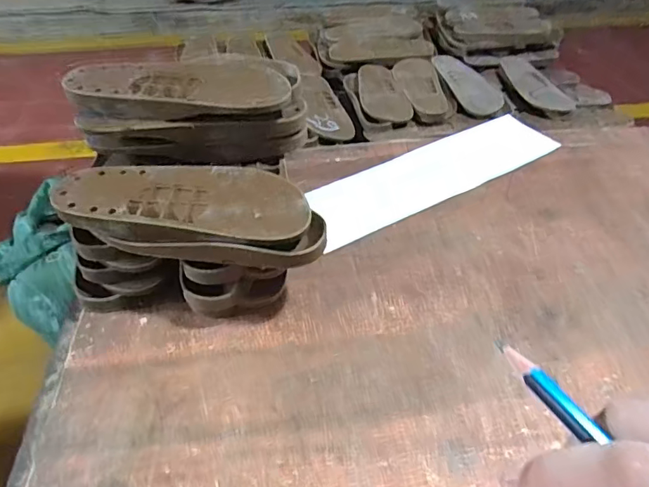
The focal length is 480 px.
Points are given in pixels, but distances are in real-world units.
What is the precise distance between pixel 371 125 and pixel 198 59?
0.489m

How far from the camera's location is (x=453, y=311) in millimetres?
481

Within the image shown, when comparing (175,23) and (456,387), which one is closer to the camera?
(456,387)

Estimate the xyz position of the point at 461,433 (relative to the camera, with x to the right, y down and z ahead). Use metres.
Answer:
(0.113, 0.156, 0.396)

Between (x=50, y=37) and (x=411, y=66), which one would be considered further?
(x=50, y=37)

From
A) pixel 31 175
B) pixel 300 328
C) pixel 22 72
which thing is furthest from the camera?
pixel 22 72

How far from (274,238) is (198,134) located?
0.164m

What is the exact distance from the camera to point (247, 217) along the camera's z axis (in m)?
0.421

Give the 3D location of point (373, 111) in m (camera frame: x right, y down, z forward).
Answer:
(0.098, -0.265, 0.966)

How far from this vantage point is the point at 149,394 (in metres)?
0.421

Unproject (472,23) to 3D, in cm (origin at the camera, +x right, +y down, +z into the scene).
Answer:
(40.3, -59.9, 131.3)

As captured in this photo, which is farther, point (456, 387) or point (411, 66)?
point (411, 66)

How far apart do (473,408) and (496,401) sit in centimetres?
2.1

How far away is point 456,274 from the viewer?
0.511 m

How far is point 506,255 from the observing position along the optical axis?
1.749 feet

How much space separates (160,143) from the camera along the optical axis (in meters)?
0.504

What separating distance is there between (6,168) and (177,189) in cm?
142.3

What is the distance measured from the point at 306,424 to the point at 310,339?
8.3 centimetres

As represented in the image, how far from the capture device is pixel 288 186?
0.450 m

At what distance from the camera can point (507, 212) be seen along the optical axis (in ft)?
1.917

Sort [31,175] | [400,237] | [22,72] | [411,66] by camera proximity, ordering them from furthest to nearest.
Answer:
1. [22,72]
2. [31,175]
3. [411,66]
4. [400,237]

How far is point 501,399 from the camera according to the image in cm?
41.5

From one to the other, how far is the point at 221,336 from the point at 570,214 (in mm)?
427
